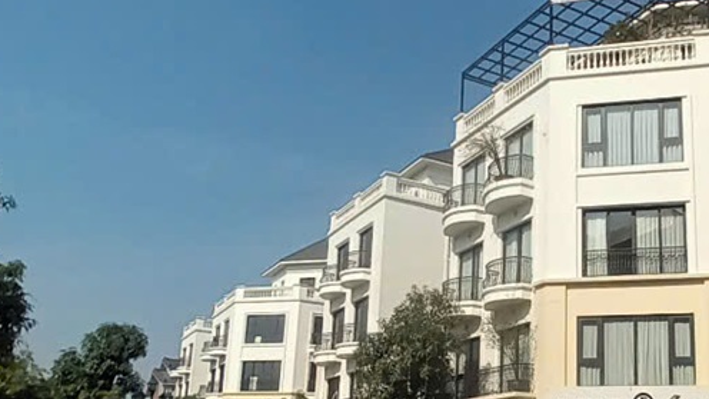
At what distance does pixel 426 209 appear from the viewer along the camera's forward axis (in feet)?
126

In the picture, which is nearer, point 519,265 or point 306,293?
point 519,265

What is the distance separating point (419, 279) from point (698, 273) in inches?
580

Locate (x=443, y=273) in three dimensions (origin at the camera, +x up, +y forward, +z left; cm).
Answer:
(-328, 3710, -402)

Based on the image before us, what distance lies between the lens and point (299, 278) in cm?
6152

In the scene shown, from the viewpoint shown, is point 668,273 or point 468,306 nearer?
point 668,273

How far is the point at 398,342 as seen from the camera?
28.6 meters

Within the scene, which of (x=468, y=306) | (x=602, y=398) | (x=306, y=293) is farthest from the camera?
(x=306, y=293)

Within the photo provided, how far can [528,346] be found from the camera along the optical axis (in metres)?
27.2

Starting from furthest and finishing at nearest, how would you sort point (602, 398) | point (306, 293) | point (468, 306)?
point (306, 293), point (468, 306), point (602, 398)

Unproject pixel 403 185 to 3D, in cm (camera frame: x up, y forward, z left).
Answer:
(62, 3845, -235)

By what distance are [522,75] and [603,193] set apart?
6201 mm

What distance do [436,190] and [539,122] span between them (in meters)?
10.5

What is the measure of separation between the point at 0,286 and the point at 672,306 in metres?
18.1

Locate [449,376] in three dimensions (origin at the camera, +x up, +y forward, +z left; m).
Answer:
(-6.16, 28.84, -3.33)

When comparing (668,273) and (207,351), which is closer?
(668,273)

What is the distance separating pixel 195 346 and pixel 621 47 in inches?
2368

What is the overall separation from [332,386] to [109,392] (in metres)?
10.3

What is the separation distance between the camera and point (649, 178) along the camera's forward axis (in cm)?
2652

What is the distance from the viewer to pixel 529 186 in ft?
93.6

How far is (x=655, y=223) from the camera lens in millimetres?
26146

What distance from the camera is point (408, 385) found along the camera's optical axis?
2832 centimetres

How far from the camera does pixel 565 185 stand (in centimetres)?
2750
